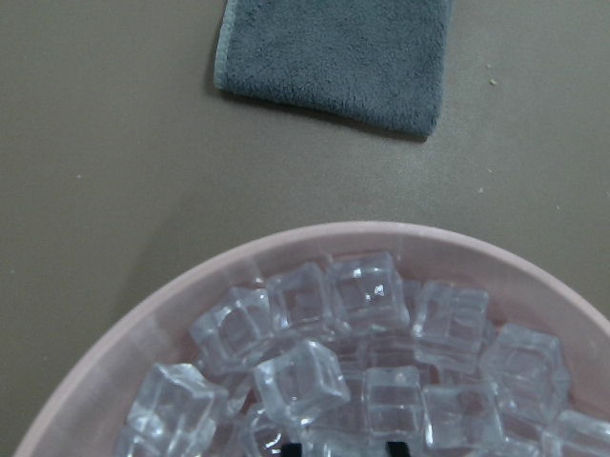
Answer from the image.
| the ice seen at <301, 385> measured width | 1.1 in |
